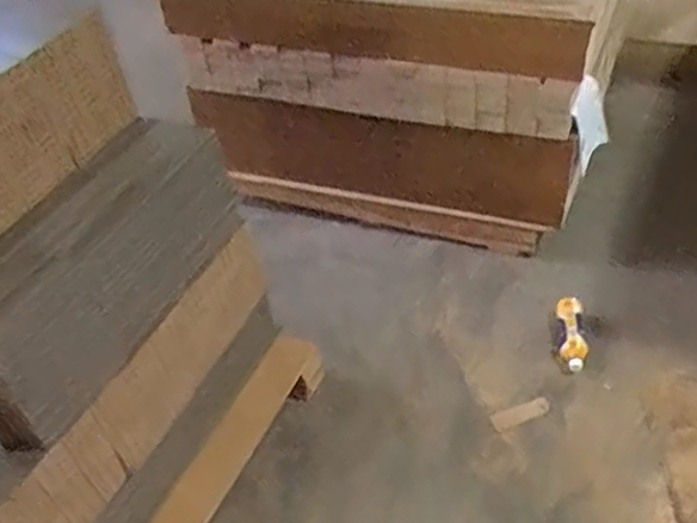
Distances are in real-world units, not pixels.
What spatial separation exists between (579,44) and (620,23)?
87.6 centimetres

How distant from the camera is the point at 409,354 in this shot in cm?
188.1

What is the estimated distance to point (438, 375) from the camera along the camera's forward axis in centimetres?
184.5

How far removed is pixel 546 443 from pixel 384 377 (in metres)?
0.420

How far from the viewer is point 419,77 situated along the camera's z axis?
160.3 centimetres

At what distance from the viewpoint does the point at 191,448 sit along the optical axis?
1.639 m

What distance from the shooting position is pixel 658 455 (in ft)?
5.188

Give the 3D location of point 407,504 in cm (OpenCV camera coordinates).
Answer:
(13.1, 53.9, 165.0)

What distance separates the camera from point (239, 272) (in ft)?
4.871

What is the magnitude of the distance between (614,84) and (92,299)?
1756 mm

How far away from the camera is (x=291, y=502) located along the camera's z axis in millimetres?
1648

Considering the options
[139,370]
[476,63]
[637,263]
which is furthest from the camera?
[637,263]

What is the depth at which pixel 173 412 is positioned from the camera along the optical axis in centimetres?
155.0

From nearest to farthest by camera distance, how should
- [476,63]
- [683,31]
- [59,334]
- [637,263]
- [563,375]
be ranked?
[59,334], [476,63], [563,375], [637,263], [683,31]

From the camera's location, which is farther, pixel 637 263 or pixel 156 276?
pixel 637 263

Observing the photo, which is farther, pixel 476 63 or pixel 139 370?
pixel 476 63

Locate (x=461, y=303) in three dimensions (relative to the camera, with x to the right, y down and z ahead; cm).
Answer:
(29.7, 11.1, 194.7)

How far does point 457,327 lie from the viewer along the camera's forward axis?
6.287ft

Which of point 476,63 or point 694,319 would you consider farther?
point 694,319

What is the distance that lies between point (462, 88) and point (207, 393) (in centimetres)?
88.7

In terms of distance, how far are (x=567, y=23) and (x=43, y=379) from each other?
1.177 meters

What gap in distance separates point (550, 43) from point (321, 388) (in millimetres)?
951

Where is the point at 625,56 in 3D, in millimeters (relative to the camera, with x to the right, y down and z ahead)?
(875, -646, 2317)
